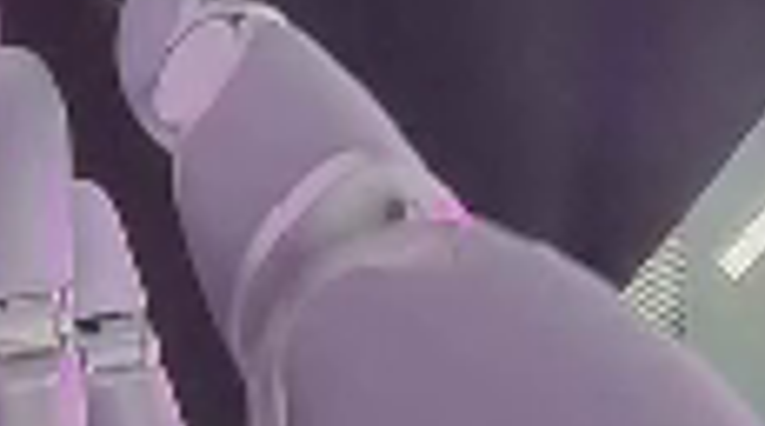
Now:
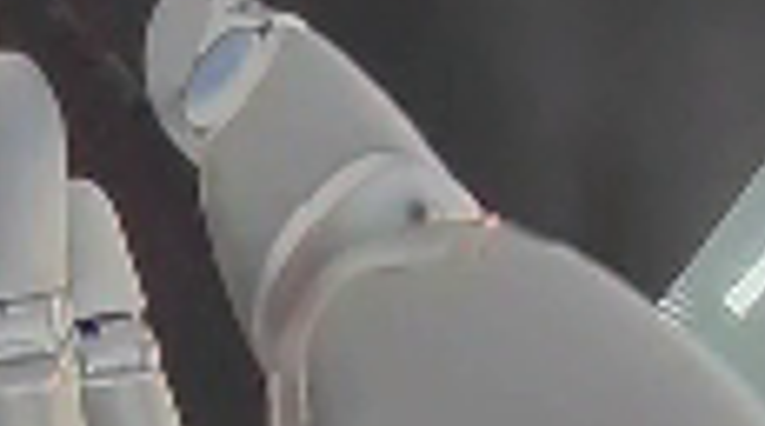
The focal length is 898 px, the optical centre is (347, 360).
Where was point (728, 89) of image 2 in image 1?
[721, 48]
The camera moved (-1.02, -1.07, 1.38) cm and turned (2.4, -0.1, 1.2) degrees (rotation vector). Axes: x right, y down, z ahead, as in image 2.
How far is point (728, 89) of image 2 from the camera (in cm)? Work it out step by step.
Same point in image 1: (721, 48)
Lens distortion: too large to triangulate
Depth by eye ≈ 113.5 cm
